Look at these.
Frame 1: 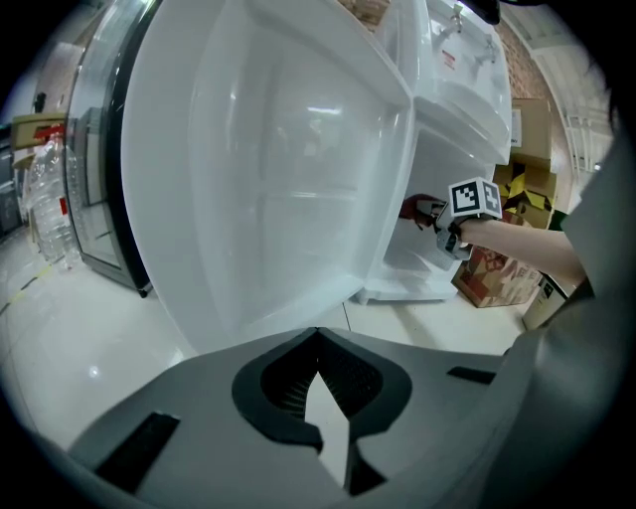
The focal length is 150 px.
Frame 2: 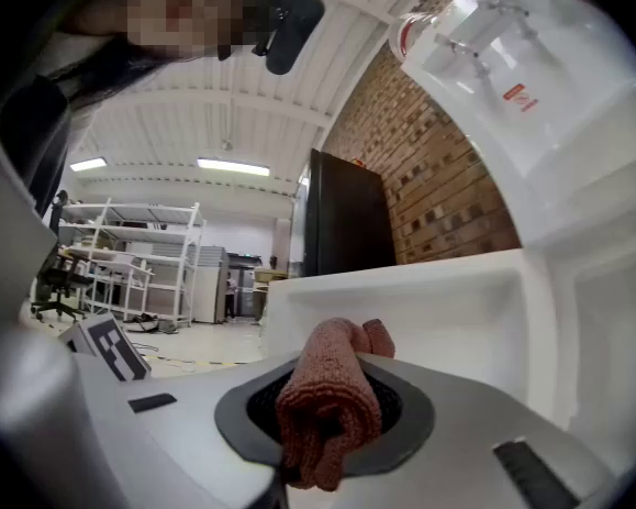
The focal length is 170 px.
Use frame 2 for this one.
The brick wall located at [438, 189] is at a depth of 52.5 cm.
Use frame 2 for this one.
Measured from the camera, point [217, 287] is 314.8 cm away.
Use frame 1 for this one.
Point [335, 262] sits 24.0 cm from the camera.
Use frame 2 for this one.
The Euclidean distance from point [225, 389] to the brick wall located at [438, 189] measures 75.1 cm.
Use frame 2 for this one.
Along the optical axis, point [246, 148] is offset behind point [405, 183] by 185.4 cm.
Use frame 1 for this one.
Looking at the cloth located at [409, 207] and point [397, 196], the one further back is the cloth located at [409, 207].
